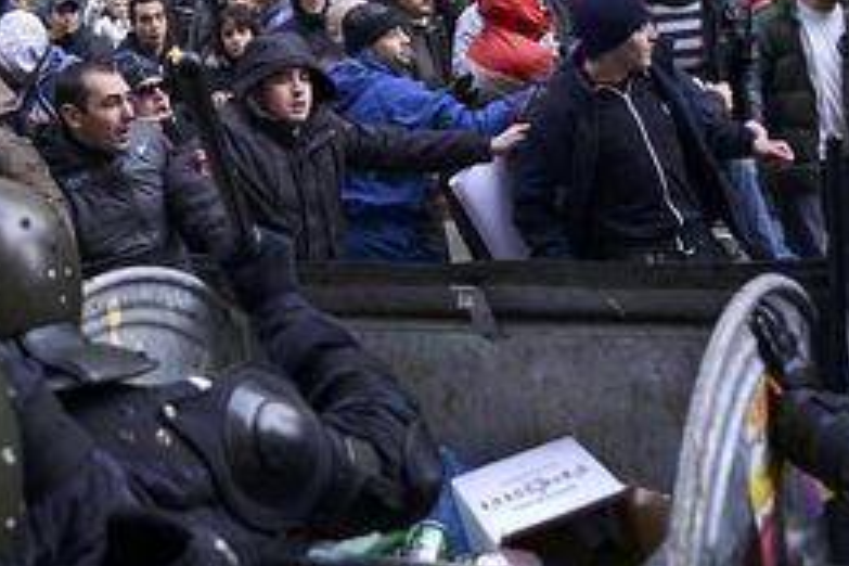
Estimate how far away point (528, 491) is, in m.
3.416
